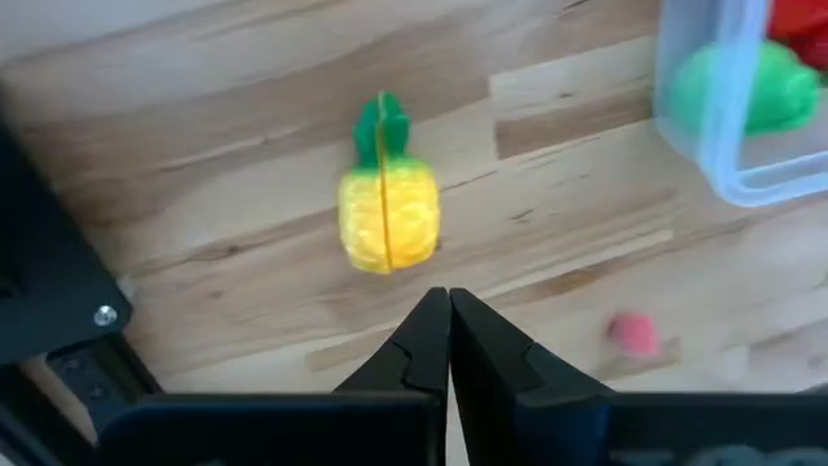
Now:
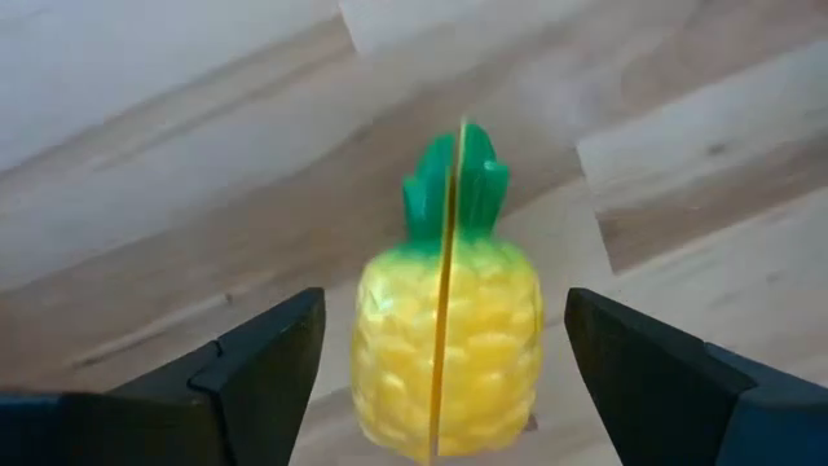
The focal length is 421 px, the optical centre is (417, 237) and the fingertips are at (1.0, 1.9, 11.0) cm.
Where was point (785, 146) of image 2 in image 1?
[607, 98]
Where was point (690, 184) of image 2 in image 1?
[550, 112]
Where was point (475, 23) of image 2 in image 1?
out of view
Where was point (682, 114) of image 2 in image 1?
[550, 70]
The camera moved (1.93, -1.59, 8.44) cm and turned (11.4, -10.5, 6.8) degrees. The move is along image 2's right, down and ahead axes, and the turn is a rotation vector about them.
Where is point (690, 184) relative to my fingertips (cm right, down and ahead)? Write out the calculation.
Same point in image 1: (550, 112)
Lens distortion: small
Without the rotation = (550, 112) rotated by (-11.4, 10.5, -6.8) degrees = (621, 174)
Parallax in x = 621 - 690 = -69 px
Pixels from centre = 621 - 417 = 204 px
Depth = (focal length * move right - pixels from centre * move ahead) / parallax = (421 * 1.93 - 204 * 8.44) / (-69) = (812.53 - 1721.76) / (-69) = -909.23 / (-69) = 13.2 cm
Right of the camera = (x - centre x) * depth / focal length = (690 - 417) * 13.2 / 421 = 8.6 cm
Down from the camera = (y - centre y) * depth / focal length = (184 - 237) * 13.2 / 421 = -1.7 cm
Offset = (right, down, depth) - fingertips = (8.6, -1.7, 13.2) - (1.0, 1.9, 11.0) = (7.6, -3.6, 2.2) cm
Is that point where the fingertips would close? no
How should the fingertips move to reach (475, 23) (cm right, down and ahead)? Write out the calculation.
Same point in image 1: out of view, so can't triangulate
Depth ~ 11.0 cm
Right of the camera = (x - centre x) * depth / focal length = (475 - 417) * 11.0 / 421 = 1.5 cm
Down from the camera = (y - centre y) * depth / focal length = (23 - 237) * 11.0 / 421 = -5.6 cm
Offset = (right, down, depth) - fingertips = (1.5, -5.6, 11.0) - (1.0, 1.9, 11.0) = (0.5, -7.5, 0.0) cm
Is that point where the fingertips would close? no
